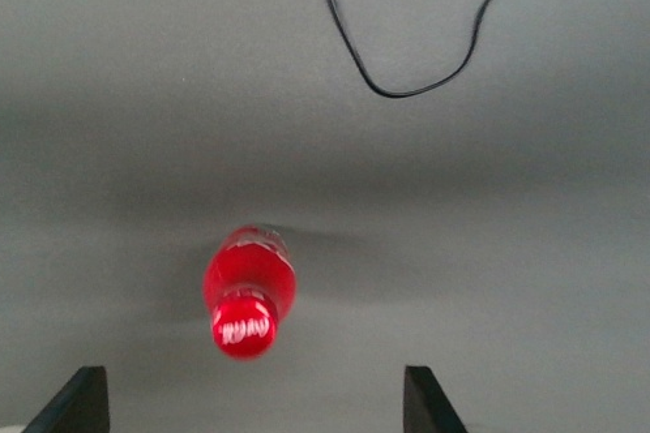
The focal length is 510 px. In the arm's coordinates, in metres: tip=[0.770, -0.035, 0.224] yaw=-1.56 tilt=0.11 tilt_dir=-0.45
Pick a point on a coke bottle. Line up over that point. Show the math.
Coke bottle: at (247, 287)
Spot straight below the gripper: (252, 327)
Gap right in the image ≈ -0.003 m
Gap up in the image ≈ 0.013 m
Image right, in the arm's axes = (cos(yaw), sin(yaw)) = (cos(-1.56), sin(-1.56)) = (0.011, -1.000)
Image up, in the arm's axes = (-sin(yaw), cos(yaw)) = (1.000, 0.011)
Move = gap right · image right + gap up · image up = -0.003 · (0.011, -1.000) + 0.013 · (1.000, 0.011) = (0.013, 0.003) m
Goal = tip + move = (0.770, -0.035) + (0.013, 0.003) = (0.783, -0.032) m
Distance to move = √(0.013² + 0.003²) = 0.013 m
Already lined up (within 0.02 m)? 0.013 < 0.02, so yes
